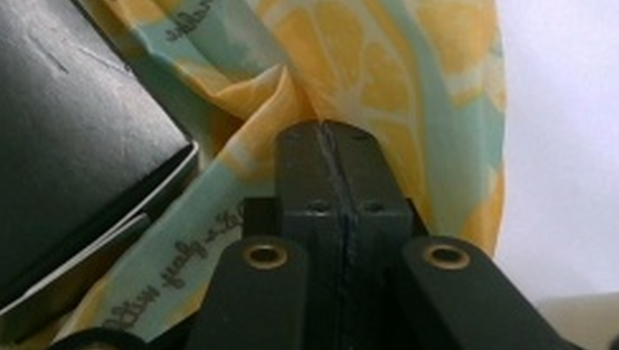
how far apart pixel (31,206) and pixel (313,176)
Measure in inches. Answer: 1.7 in.
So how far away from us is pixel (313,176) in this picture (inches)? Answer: 3.4 in.
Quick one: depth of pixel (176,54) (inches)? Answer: 4.4 in.
